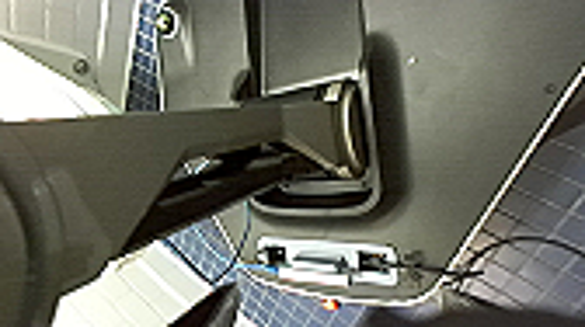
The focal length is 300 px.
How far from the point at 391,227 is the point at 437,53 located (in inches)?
8.95

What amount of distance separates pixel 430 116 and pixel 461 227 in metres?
0.14

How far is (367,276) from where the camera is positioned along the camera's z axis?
0.44m

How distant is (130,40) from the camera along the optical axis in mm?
1031

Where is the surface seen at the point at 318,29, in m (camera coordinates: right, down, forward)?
(0.055, -0.220, 0.487)

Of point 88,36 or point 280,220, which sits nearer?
point 280,220

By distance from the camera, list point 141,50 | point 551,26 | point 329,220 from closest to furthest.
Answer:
point 551,26
point 329,220
point 141,50

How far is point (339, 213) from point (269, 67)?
28.8cm

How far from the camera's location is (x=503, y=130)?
1.090 feet

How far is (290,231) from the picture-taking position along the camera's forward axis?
0.50m

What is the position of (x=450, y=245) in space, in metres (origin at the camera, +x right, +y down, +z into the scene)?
(0.210, 0.100, 0.381)

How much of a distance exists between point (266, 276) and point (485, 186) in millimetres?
356

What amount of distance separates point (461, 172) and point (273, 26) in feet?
1.26

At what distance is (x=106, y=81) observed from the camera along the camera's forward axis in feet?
3.42

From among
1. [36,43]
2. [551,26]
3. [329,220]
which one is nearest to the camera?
[551,26]

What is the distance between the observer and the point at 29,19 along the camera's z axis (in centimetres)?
81.1

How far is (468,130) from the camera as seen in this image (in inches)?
13.76

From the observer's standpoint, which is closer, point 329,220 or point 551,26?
point 551,26

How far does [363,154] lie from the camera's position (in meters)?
0.37

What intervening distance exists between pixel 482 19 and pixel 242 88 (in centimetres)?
34.4

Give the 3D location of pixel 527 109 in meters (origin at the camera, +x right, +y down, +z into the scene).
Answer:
(0.257, -0.060, 0.319)

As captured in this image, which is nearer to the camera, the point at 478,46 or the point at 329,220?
the point at 478,46

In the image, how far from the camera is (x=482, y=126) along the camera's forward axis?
342 millimetres
